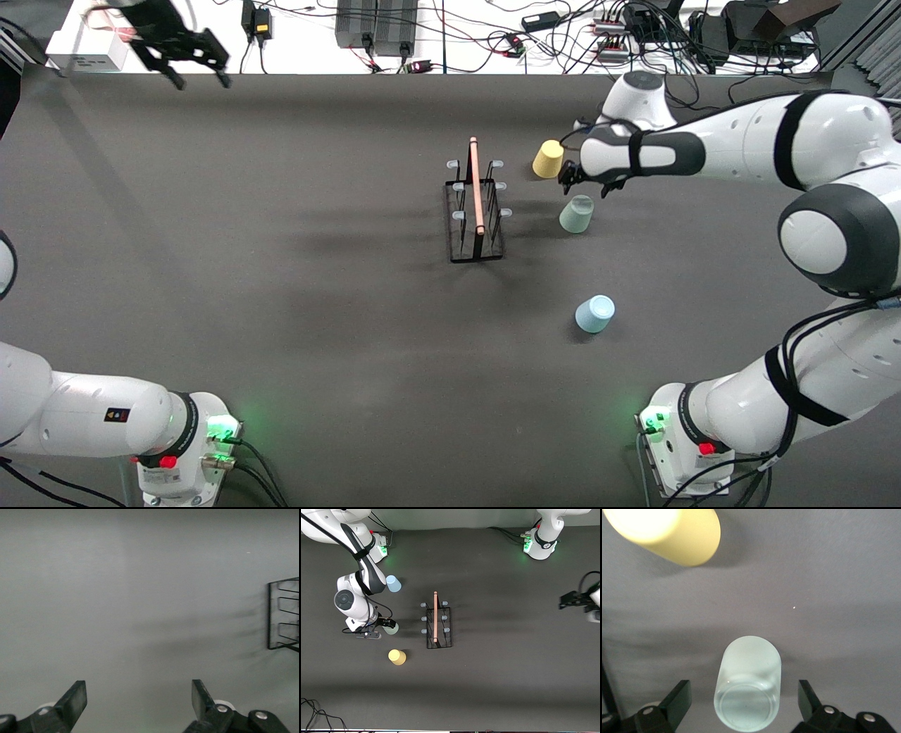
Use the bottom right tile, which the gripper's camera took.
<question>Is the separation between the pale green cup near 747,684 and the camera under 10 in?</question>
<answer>Yes</answer>
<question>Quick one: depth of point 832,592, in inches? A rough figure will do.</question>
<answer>9</answer>
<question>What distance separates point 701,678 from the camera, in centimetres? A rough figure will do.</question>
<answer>25</answer>
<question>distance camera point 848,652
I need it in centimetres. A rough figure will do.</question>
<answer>23</answer>
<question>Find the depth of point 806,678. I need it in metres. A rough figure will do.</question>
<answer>0.24</answer>
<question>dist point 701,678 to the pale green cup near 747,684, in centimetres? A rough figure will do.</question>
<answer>12</answer>
